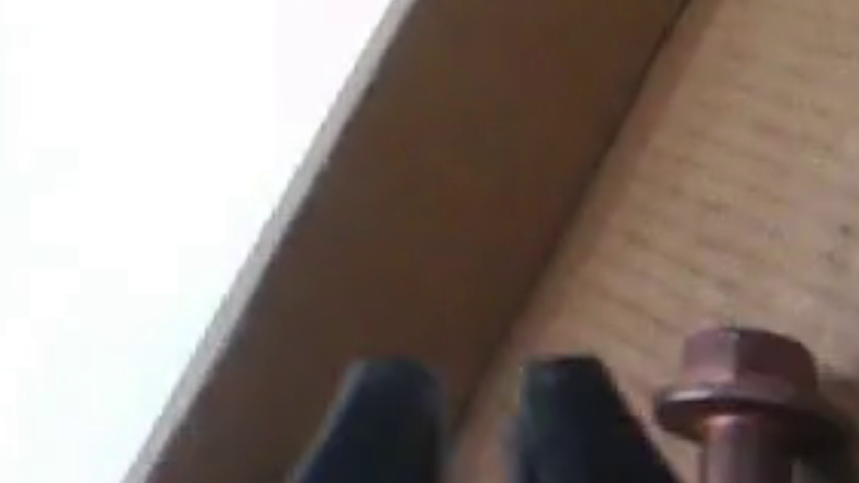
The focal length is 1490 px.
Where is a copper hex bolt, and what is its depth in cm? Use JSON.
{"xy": [747, 398], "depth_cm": 15.6}
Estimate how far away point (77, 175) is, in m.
0.36
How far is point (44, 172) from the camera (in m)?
0.38
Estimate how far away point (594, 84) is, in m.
0.22
